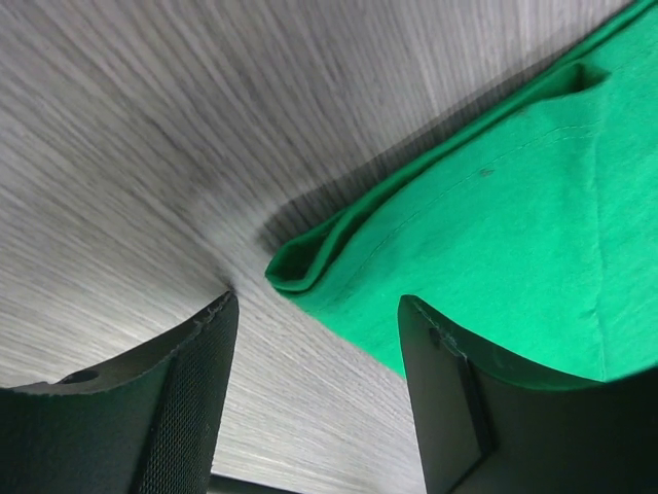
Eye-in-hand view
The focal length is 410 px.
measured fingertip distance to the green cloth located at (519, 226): 92 mm
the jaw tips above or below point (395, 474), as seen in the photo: above
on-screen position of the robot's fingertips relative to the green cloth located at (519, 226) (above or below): below
